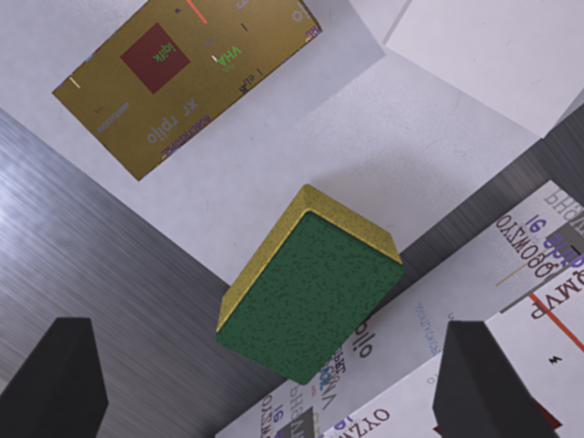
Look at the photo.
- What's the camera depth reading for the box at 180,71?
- 21.0 cm.
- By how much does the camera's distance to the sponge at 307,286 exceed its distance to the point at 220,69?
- 3.9 cm.
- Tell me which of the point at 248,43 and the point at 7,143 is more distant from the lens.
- The point at 7,143.
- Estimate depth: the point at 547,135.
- 25.8 cm.
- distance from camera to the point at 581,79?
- 23.6 cm.
